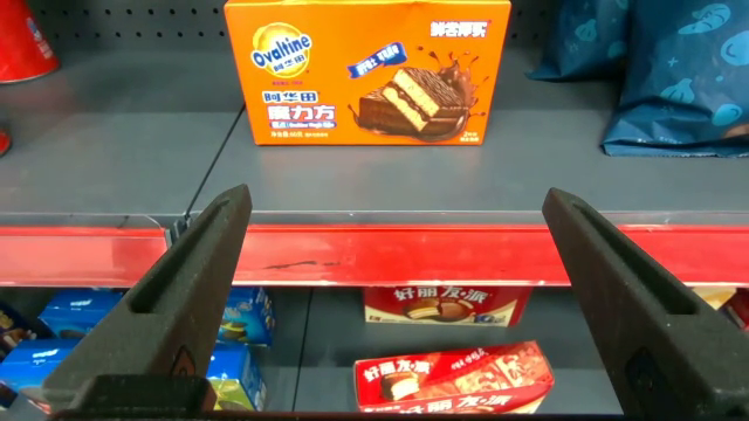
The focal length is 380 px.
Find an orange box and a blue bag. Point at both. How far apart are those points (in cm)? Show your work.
Orange box: at (369, 69), depth ≈ 27.2 cm
Blue bag: at (679, 59), depth ≈ 27.1 cm
Difference across the image ≈ 22.3 cm
Depth difference = 27.2 − 27.1 = 0.1 cm
Total distance = √(difference across the image² + depth difference²) = √(22.3² + 0.1²) = 22.3 cm
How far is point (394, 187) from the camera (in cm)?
26.2
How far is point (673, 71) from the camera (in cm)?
27.3
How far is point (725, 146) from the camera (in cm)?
28.0
